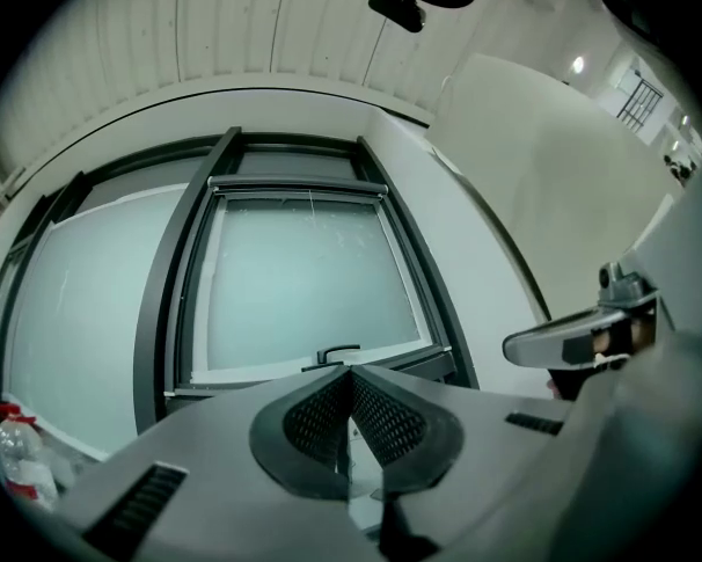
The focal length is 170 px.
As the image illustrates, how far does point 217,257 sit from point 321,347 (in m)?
0.485

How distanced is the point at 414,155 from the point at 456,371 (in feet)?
2.960

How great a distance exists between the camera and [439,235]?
618 mm

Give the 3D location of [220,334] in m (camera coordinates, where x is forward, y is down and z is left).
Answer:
(0.434, 0.158, 0.387)

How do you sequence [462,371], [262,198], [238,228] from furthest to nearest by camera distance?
[262,198] → [238,228] → [462,371]

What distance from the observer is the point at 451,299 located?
57.7cm

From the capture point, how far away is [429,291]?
0.604 meters

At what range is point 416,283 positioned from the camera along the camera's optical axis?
25.12 inches

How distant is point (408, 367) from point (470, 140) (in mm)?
738

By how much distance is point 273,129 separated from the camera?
37.95 inches

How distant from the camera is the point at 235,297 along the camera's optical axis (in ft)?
1.633

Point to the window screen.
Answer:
[300, 191]

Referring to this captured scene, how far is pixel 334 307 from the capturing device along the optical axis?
57.8 centimetres

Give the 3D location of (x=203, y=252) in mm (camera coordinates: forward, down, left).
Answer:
(502, -105, 519)

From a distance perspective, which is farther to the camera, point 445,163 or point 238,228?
point 238,228

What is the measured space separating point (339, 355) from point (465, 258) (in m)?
0.502

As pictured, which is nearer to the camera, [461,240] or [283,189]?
[461,240]

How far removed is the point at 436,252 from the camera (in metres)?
0.643
